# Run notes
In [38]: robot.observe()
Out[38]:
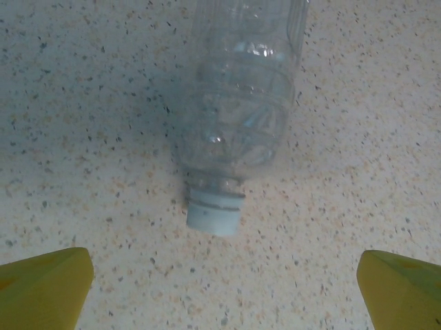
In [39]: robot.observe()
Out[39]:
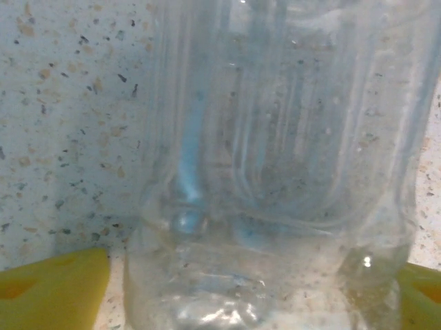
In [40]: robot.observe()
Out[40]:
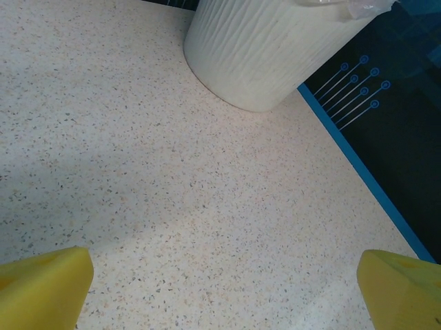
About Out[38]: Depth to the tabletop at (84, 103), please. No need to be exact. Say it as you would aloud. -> Sixteen centimetres.
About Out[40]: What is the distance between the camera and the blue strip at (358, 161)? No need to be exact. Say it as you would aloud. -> Sixty centimetres.
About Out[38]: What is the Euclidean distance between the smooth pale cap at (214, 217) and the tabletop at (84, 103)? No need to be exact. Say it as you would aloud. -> Eleven centimetres.
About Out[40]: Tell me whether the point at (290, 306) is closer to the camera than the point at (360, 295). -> Yes.
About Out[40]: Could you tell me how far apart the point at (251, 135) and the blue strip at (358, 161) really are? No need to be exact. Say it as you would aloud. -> Thirty centimetres.
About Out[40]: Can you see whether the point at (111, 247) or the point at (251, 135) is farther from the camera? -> The point at (251, 135).
